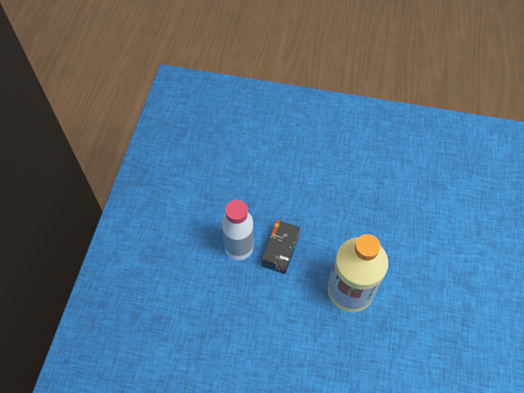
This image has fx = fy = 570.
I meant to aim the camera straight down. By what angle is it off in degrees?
30
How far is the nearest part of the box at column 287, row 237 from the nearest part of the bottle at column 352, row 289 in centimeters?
6
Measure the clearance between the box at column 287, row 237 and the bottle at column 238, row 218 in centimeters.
2
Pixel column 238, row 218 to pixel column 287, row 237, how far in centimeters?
12
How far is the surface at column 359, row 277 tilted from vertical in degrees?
34
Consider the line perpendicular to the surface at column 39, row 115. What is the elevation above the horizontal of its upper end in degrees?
0
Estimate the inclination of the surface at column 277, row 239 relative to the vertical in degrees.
90
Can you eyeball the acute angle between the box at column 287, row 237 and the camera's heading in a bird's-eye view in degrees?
19
